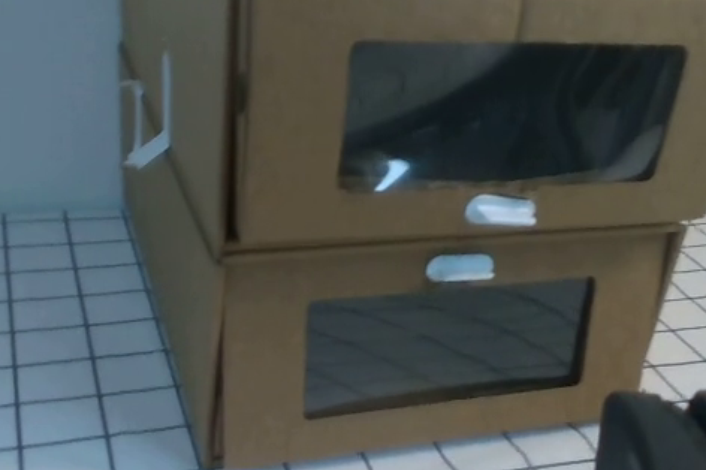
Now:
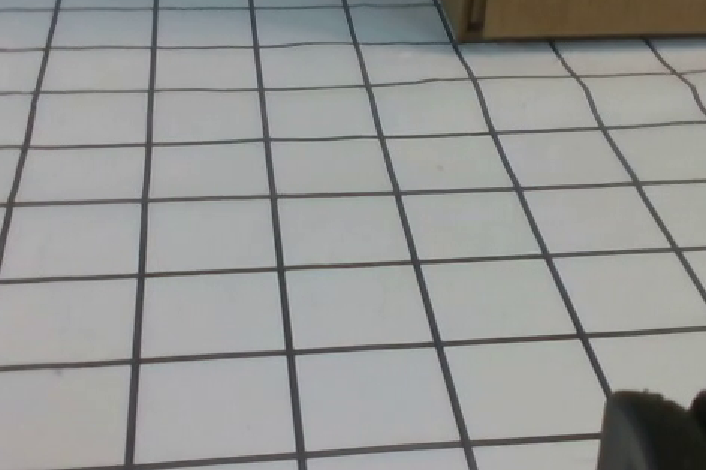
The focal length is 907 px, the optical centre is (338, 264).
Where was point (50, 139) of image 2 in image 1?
out of view
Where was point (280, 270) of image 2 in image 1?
out of view
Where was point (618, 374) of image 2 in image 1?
out of view
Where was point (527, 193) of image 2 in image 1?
out of view
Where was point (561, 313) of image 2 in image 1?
out of view
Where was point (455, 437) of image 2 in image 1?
out of view
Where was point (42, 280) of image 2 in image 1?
out of view
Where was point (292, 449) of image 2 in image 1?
out of view
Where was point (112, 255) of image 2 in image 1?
out of view
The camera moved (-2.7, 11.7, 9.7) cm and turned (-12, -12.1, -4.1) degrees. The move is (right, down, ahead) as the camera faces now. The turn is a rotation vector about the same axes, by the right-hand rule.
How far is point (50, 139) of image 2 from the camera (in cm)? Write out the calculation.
In image 1: out of view, so can't triangulate
Depth by eye ≈ 38.5 cm
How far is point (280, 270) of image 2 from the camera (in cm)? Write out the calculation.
In image 1: out of view, so can't triangulate
Depth by eye ≈ 32.8 cm
